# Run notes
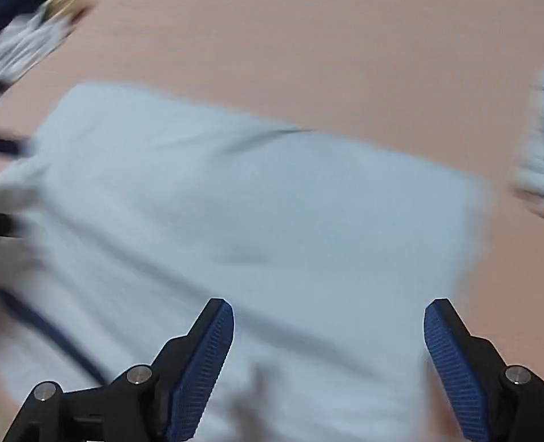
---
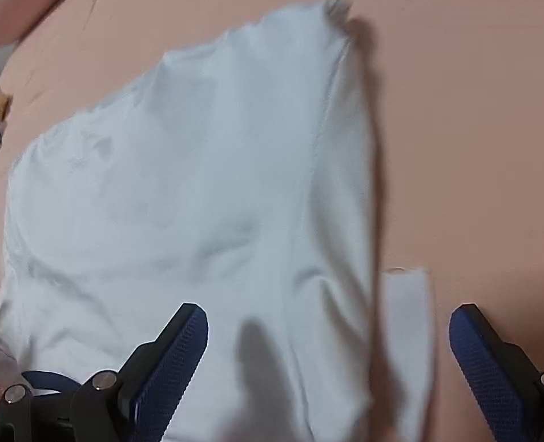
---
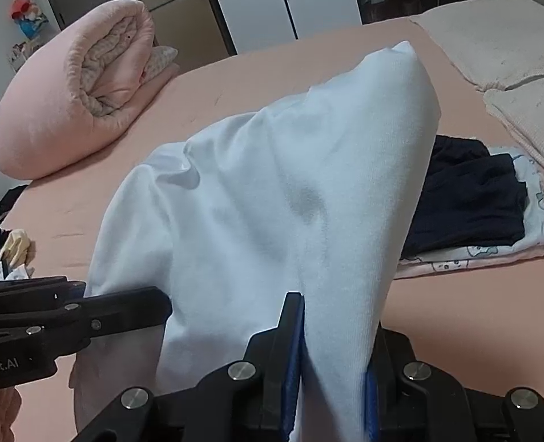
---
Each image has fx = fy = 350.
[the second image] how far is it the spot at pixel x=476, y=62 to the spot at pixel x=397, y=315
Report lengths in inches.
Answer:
Around 4.9 inches.
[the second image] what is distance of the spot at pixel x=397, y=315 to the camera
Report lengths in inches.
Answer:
Around 5.1 inches.
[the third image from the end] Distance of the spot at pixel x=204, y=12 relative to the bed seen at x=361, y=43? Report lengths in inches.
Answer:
Around 9.5 inches.
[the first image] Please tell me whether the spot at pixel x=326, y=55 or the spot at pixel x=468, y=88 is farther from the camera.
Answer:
The spot at pixel x=326, y=55.
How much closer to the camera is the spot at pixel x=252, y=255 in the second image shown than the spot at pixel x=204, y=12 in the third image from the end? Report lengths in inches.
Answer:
10.7 inches.
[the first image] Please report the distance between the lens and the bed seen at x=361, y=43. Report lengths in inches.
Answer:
Around 13.5 inches.
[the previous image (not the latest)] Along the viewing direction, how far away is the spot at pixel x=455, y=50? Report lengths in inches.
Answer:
Around 5.7 inches.
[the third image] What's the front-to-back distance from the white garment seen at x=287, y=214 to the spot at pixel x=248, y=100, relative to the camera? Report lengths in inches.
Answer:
Around 30.0 inches.
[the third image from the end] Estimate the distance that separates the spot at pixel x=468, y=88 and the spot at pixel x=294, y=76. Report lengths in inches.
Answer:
Around 6.8 inches.
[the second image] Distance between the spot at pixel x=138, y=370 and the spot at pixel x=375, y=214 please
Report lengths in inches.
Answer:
Around 4.3 inches.
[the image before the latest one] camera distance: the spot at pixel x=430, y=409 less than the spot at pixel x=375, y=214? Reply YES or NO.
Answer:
YES.
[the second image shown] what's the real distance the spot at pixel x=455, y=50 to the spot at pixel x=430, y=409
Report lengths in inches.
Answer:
Around 6.6 inches.
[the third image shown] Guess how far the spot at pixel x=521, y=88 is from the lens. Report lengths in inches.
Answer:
Around 19.5 inches.
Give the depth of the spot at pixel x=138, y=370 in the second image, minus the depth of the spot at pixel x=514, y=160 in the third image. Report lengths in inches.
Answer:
-12.0 inches.
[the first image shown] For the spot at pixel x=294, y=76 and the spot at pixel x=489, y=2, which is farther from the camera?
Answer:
The spot at pixel x=489, y=2.
